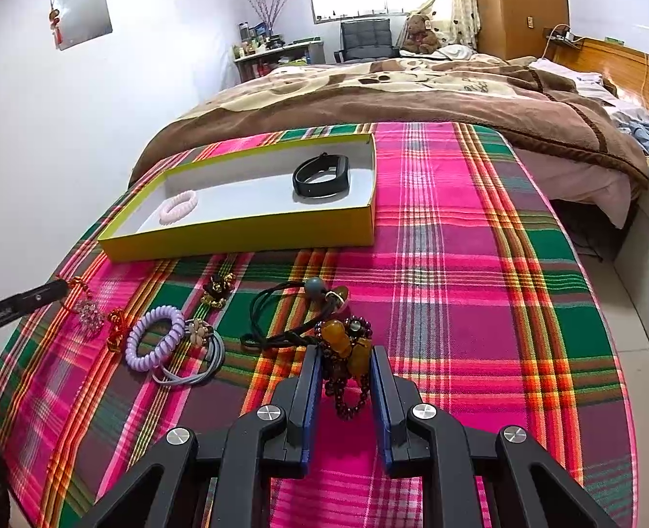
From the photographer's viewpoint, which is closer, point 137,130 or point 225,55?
point 137,130

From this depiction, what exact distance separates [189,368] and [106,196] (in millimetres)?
1638

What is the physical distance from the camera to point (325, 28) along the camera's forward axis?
2.24 m

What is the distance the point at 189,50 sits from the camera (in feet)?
5.44

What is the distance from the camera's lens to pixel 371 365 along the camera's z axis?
10.2 cm

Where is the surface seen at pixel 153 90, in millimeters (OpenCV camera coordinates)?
(-1117, -1127, 1451)

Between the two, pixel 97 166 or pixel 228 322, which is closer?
pixel 228 322

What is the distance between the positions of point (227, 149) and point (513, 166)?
41.5 centimetres

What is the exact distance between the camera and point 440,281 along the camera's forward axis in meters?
0.17

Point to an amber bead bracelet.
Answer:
[345, 341]

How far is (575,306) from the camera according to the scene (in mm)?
137

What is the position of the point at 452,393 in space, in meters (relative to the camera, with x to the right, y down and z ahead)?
(0.061, 0.061, 0.123)

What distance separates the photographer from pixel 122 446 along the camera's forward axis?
12.3 centimetres

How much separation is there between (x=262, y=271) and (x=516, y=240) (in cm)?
19.0

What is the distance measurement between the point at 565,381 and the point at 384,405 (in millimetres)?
114

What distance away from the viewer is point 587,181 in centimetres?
54.3

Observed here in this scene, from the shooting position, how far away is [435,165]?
29.0 centimetres

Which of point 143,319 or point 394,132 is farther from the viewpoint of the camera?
point 394,132
